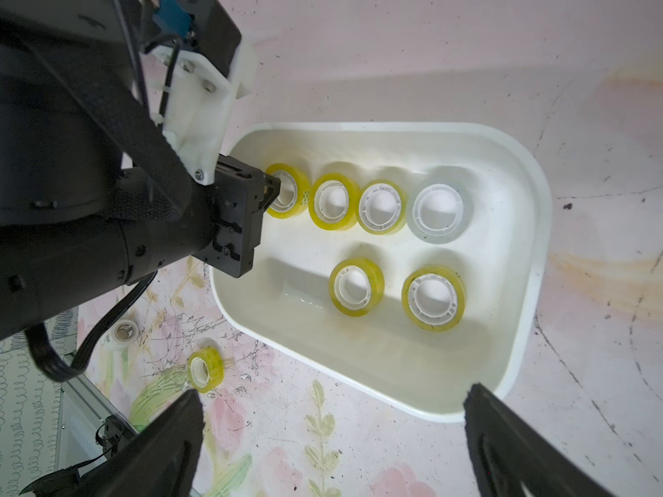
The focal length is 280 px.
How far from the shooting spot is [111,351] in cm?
49.4

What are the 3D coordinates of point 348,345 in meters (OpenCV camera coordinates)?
(0.014, 0.075, 0.234)

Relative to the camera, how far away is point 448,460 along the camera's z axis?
0.229 meters

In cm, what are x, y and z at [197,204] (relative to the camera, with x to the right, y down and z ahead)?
(-8.3, -2.6, 17.3)

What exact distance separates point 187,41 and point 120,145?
0.090 meters

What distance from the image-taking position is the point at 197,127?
0.555ft

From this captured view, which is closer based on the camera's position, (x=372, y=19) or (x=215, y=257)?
(x=215, y=257)

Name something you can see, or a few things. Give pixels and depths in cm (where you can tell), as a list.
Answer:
- yellow tape ring (293, 196)
- storage box (540, 215): 14.0 cm

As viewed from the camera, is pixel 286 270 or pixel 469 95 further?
pixel 286 270

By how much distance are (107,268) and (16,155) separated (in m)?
0.061

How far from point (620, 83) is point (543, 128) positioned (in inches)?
1.68

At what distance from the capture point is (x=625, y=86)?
0.553ft

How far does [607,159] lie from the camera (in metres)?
0.174

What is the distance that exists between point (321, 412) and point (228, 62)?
0.290 m

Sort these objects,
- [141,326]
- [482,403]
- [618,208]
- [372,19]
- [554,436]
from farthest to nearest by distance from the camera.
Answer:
[141,326] > [372,19] > [554,436] > [618,208] > [482,403]

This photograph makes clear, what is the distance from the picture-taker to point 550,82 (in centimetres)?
18.6

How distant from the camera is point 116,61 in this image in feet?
0.290

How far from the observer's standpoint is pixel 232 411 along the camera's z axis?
350 mm
